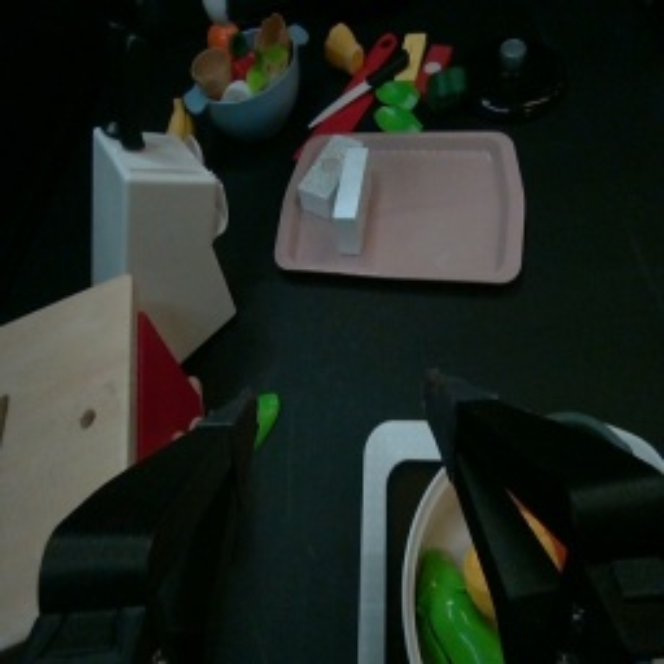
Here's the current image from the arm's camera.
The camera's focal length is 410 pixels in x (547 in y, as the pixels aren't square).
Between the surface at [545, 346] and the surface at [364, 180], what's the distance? The surface at [545, 346] and the surface at [364, 180] are 19.4 centimetres apart.
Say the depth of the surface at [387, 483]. Looking through the camera, the surface at [387, 483] is about 29.8 centimetres away.
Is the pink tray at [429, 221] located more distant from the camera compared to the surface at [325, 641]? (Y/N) Y
